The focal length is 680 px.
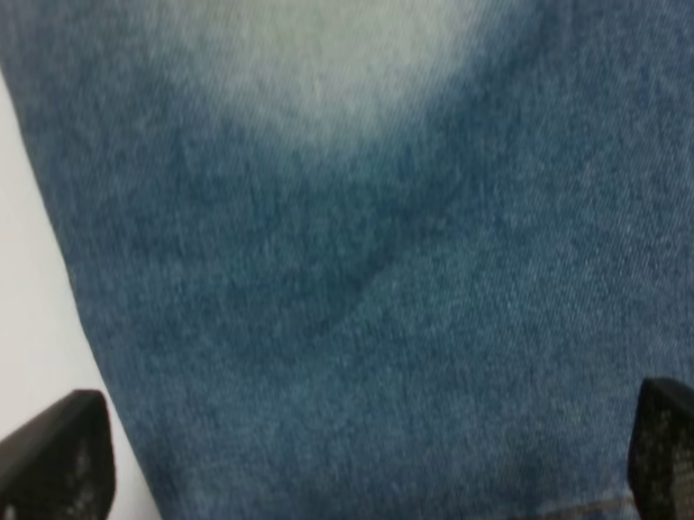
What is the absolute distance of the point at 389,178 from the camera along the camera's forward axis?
0.550 feet

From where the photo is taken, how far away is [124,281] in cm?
16.6

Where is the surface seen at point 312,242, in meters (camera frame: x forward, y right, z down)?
(0.168, -0.008, -0.004)

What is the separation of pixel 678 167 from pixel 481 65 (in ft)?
0.200

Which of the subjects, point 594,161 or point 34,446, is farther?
point 594,161

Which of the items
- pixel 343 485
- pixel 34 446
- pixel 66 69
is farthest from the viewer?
pixel 343 485

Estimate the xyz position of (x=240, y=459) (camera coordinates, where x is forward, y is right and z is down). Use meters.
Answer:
(0.176, -0.027, 0.051)

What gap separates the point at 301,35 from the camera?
165 mm

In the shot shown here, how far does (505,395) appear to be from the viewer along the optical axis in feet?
0.600

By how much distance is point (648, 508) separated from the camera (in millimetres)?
111

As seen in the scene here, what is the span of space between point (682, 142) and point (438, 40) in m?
0.071

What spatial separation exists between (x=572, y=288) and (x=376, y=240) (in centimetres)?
5.3

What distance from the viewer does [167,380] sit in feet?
0.560

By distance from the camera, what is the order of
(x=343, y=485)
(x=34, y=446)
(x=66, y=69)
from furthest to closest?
(x=343, y=485)
(x=66, y=69)
(x=34, y=446)

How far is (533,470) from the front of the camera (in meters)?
0.187

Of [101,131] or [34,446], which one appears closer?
[34,446]

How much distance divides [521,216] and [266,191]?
0.064 metres

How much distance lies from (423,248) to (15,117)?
10.1 centimetres

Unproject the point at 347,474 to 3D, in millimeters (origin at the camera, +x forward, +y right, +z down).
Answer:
(181, 0, 56)

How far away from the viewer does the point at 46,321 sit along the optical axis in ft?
0.550

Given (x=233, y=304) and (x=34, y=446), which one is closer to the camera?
(x=34, y=446)

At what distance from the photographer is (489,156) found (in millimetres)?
170

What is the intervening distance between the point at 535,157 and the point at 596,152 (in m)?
0.016
